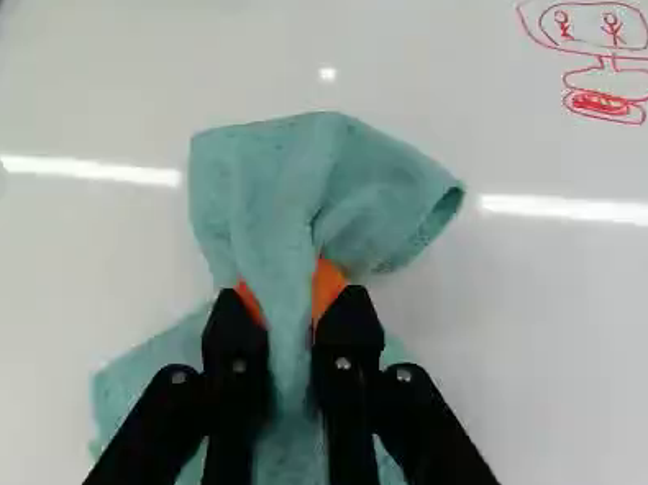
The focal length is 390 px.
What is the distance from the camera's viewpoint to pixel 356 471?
10.3 centimetres

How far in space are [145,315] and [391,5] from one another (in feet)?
0.921

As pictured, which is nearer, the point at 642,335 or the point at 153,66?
the point at 642,335

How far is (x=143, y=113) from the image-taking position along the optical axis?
26.5 cm

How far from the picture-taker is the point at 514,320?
0.225m

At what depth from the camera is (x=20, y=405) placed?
21.0 cm

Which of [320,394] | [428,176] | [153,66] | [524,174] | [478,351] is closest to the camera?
[320,394]

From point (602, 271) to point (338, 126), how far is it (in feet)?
0.589

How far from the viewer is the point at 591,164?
252 mm

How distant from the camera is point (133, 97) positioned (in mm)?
269

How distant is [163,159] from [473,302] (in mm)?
212

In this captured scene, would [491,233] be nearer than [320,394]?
No

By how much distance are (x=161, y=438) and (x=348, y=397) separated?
5.3cm

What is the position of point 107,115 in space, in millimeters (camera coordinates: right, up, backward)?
(-157, 92, -264)

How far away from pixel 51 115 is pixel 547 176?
0.340 metres

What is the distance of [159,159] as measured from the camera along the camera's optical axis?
25.4 cm

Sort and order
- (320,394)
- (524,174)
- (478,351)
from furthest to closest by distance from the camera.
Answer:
(524,174), (478,351), (320,394)

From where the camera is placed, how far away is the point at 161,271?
23.2 cm

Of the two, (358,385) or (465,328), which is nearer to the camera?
(358,385)

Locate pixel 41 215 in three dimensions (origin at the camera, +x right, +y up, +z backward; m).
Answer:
(-0.187, 0.018, -0.242)

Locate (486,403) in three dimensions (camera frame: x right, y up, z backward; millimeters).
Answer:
(81, -80, -213)

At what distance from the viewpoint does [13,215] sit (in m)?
0.242

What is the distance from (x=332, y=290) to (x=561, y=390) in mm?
148
